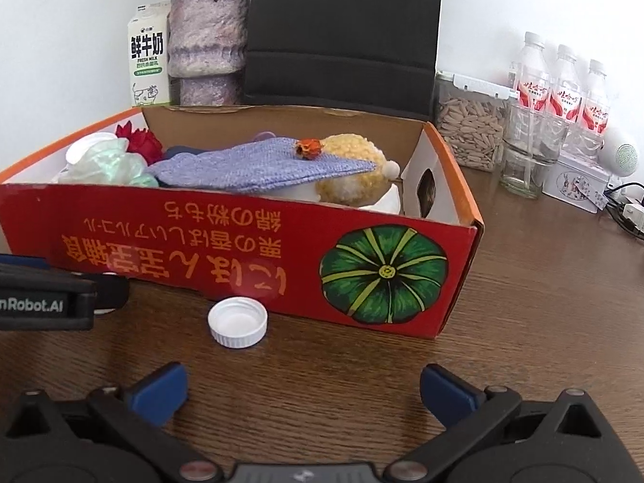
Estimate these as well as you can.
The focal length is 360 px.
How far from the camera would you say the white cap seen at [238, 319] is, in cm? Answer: The white cap seen at [238, 319] sits about 17.8 cm away.
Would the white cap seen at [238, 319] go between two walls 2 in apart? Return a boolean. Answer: true
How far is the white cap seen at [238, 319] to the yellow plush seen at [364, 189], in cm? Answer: They're about 12.7 cm apart.
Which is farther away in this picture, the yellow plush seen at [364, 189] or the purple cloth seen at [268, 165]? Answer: The farther one is the yellow plush.
